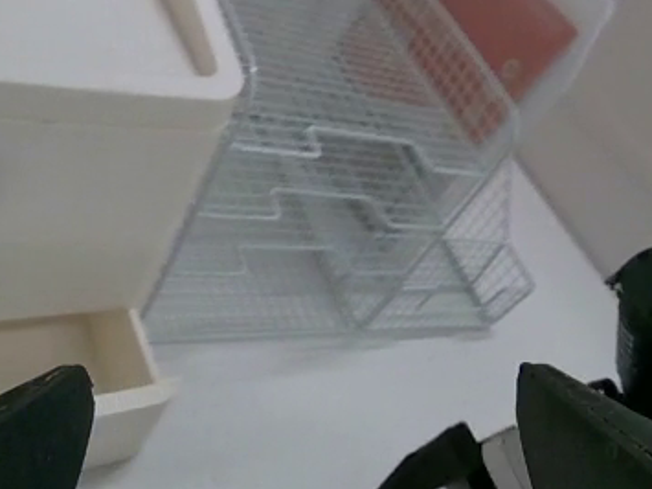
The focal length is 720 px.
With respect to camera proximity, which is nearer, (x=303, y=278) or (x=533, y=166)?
(x=303, y=278)

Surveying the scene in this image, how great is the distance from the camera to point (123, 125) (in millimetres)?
343

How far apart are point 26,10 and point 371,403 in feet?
1.346

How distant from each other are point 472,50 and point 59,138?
16.72 inches

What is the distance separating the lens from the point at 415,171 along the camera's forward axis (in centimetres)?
67.0

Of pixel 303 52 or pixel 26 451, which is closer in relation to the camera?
pixel 26 451

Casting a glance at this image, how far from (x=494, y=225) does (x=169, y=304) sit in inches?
18.94

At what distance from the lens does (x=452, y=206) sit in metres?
0.669

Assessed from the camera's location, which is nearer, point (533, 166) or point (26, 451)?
point (26, 451)

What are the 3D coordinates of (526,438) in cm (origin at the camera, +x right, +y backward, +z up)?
(4.0, -14.2, -3.9)

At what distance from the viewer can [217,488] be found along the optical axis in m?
0.496

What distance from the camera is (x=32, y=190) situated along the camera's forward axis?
0.348 meters

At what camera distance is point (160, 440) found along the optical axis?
0.501m

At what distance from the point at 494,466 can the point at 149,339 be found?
1.117 feet

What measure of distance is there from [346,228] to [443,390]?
20.1 cm

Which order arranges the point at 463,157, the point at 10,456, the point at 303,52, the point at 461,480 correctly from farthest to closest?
1. the point at 303,52
2. the point at 463,157
3. the point at 461,480
4. the point at 10,456

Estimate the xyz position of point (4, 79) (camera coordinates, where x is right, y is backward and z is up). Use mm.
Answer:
(-131, -297, 67)

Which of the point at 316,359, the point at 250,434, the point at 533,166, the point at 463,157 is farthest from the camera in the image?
the point at 533,166

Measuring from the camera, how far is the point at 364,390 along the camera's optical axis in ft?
2.050

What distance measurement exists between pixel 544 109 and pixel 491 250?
0.913 feet

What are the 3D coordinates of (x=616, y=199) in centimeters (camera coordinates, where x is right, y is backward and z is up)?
(38.3, -95.1, 5.8)

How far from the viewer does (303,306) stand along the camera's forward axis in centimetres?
66.0

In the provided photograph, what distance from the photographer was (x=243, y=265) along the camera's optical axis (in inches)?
25.72
